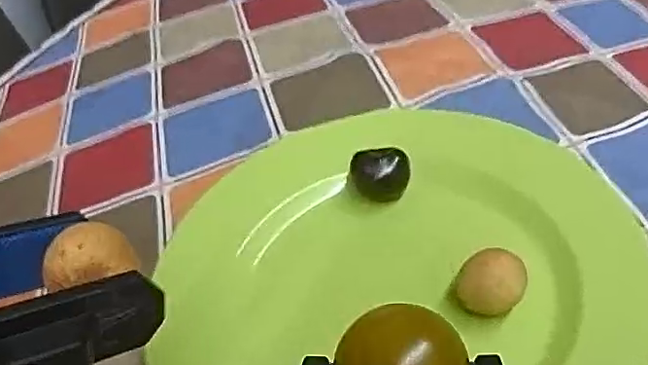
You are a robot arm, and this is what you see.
Q1. To make space for a caption beside the small tan fruit at 490,281, away from the small dark fruit at 380,172, should the image be padded on the right or left edge?
a: right
b: left
A1. a

Q2. If someone looked at this image through the back of the sheet, on which side of the small dark fruit at 380,172 would they see the small tan fruit at 490,281, right or left?
a: left
b: right
A2. a

